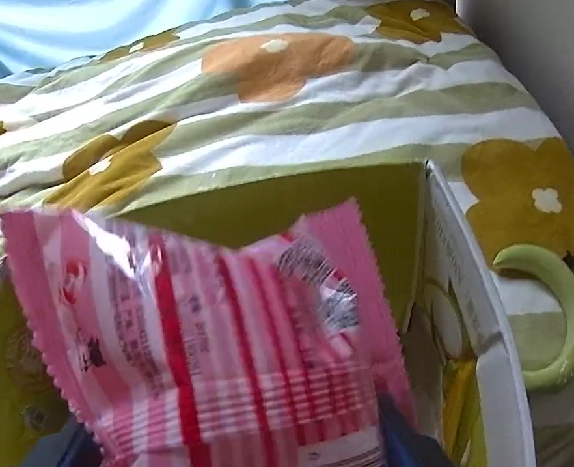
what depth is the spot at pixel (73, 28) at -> ~1139 millimeters
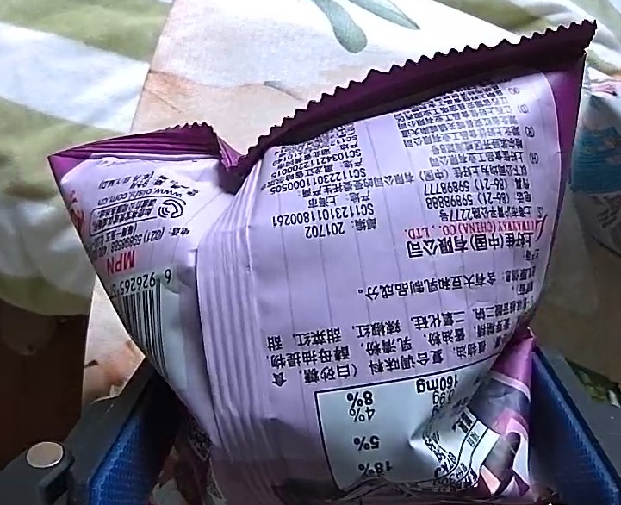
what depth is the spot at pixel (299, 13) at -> ~226 millimeters
